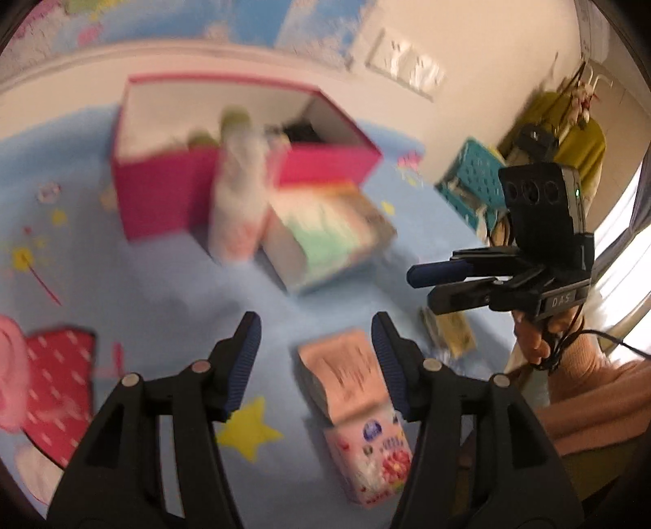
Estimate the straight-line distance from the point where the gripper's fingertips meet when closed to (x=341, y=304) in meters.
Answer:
0.110

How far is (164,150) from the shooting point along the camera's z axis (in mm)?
259

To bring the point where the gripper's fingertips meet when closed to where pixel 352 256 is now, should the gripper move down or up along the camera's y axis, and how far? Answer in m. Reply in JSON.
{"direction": "up", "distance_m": 0.034}

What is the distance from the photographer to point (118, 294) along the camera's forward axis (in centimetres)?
15.4

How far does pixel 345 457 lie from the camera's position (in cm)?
12.8

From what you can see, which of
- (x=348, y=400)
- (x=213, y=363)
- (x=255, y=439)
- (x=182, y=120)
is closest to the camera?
(x=213, y=363)

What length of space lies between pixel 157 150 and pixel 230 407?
0.313m

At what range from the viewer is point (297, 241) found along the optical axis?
0.623 ft

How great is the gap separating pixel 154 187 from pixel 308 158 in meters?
0.136

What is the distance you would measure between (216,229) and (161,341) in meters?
0.098

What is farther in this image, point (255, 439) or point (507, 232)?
point (507, 232)

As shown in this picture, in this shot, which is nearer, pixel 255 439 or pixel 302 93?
pixel 255 439

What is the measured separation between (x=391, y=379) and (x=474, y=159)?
0.932 meters

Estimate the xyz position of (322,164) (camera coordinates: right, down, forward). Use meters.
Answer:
(0.007, -0.090, 0.236)

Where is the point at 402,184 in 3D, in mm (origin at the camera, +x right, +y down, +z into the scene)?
(178, -145, 475)

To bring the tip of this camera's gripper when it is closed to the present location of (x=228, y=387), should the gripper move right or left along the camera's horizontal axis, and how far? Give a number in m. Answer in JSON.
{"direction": "left", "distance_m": 0.028}

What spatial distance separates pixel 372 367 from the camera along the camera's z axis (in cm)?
19.5

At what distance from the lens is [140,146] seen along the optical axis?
24.5 cm

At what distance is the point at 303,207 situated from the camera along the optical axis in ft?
0.698

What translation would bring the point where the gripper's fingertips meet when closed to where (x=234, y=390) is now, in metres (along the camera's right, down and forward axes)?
(-0.028, 0.012, -0.056)

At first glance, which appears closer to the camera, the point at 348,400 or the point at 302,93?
the point at 348,400

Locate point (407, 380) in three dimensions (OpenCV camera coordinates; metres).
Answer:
(0.028, 0.038, 0.066)

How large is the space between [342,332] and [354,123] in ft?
0.861

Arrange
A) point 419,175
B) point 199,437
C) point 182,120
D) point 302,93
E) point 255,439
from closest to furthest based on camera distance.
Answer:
point 199,437, point 255,439, point 182,120, point 302,93, point 419,175

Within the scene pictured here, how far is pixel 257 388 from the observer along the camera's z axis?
16.0cm

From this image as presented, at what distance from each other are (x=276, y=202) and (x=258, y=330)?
12.6cm

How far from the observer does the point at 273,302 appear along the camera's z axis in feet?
0.690
